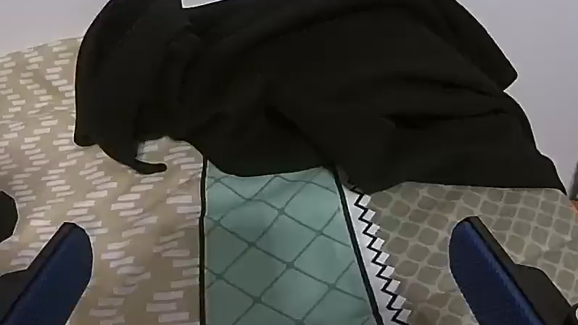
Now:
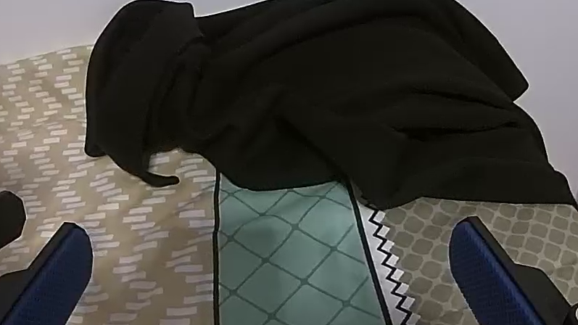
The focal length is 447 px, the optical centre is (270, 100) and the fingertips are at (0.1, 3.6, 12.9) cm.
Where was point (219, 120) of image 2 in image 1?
[208, 109]
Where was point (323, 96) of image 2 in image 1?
[311, 84]
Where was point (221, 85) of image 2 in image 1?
[210, 74]
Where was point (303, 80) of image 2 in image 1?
[291, 68]
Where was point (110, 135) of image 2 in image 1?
[100, 125]
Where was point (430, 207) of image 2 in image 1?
[416, 191]
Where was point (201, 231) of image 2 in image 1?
[188, 216]
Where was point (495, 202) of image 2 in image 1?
[482, 186]
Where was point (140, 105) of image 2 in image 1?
[130, 95]
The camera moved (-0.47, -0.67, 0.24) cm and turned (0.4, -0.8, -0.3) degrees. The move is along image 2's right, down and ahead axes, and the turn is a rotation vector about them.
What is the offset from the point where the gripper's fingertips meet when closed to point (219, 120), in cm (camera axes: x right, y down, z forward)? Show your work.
Match in image 1: (208, 109)
Lens distortion: small
Without the rotation = (208, 109) rotated by (-0.4, 0.8, 0.3) degrees = (214, 112)
Shift in y = 112 - 120 = -8 px, too small to triangulate
Depth ≈ 32.1 cm
Right of the camera = (x - centre x) * depth / focal length = (219 - 270) * 32.1 / 447 = -3.7 cm
Down from the camera = (y - centre y) * depth / focal length = (120 - 100) * 32.1 / 447 = 1.4 cm
From the fingertips = (right, down, depth) - fingertips = (-3.7, 1.4, 32.1) - (0.1, 3.6, 12.9) = (-3.8, -2.2, 19.2) cm
Would closing now pinch that exact spot? no
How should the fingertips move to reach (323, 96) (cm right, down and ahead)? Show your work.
Match in image 1: (311, 84)
Lens distortion: small
Without the rotation = (311, 84) rotated by (-0.4, 0.8, 0.3) degrees = (317, 87)
Shift in y = 87 - 96 = -9 px, too small to triangulate
Depth ≈ 30.9 cm
Right of the camera = (x - centre x) * depth / focal length = (323 - 270) * 30.9 / 447 = 3.7 cm
Down from the camera = (y - centre y) * depth / focal length = (96 - 100) * 30.9 / 447 = -0.3 cm
From the fingertips = (right, down, depth) - fingertips = (3.7, -0.3, 30.9) - (0.1, 3.6, 12.9) = (3.6, -3.9, 18.0) cm
Would closing now pinch that exact spot? no
